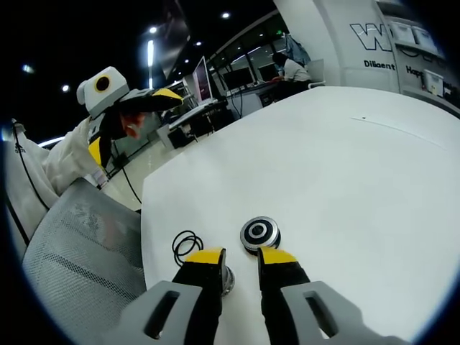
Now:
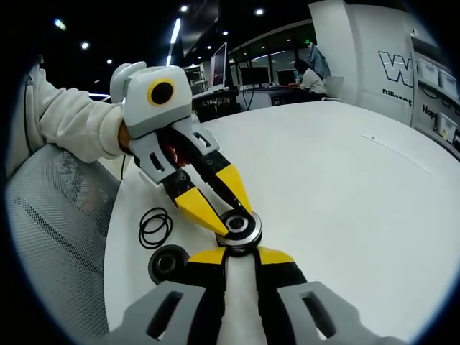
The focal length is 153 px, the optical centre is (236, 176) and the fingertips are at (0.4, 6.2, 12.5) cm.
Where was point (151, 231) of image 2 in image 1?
[184, 253]
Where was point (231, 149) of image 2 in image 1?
[233, 160]
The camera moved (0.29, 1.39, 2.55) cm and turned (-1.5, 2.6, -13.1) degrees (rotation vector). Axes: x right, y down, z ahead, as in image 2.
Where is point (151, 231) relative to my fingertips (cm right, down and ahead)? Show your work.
In image 1: (184, 253)
Lens distortion: too large to triangulate
Estimated depth ~ 15.1 cm
Right of the camera ~ -10.0 cm
Down from the camera ~ 6.5 cm
From the fingertips = (right, down, depth) - fingertips = (-10.0, 6.5, 15.1) - (0.4, 6.2, 12.5) = (-10.4, 0.3, 2.6) cm
Between the fingers? no
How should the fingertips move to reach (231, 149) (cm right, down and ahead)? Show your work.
In image 1: (233, 160)
Lens distortion: small
With the camera's turn undone = (233, 160) rotated by (1.5, -2.6, 13.1) degrees = (230, 155)
Disparity in y = 155 - 149 = 6 px, too small to triangulate
Estimated depth ~ 30.4 cm
Right of the camera ~ -1.1 cm
Down from the camera ~ -5.5 cm
From the fingertips = (right, down, depth) - fingertips = (-1.1, -5.5, 30.4) - (0.4, 6.2, 12.5) = (-1.5, -11.7, 17.9) cm
Between the fingers? no
